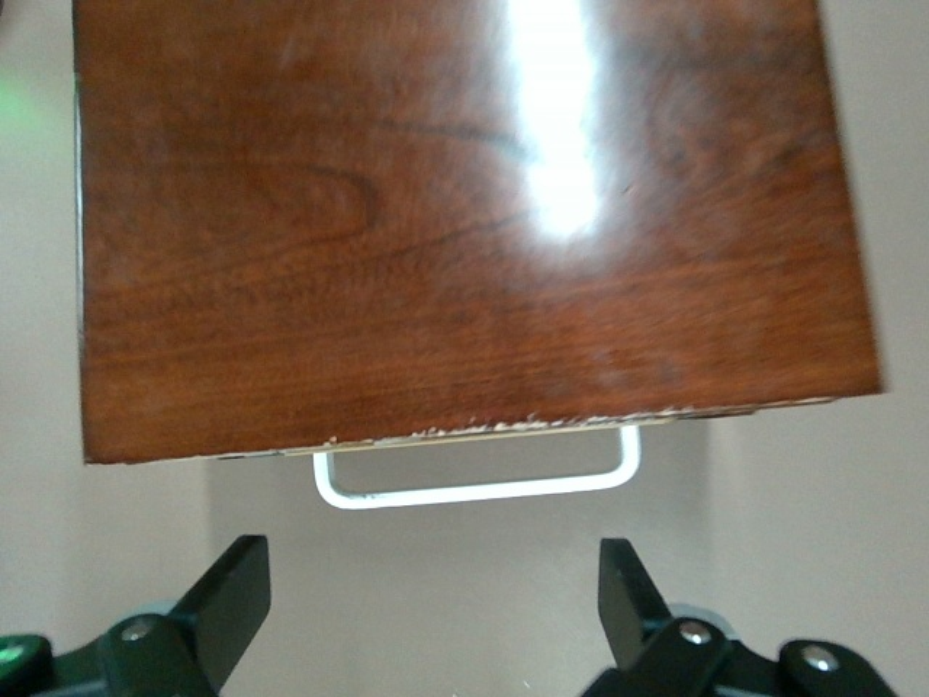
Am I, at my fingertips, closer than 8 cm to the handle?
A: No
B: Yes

A

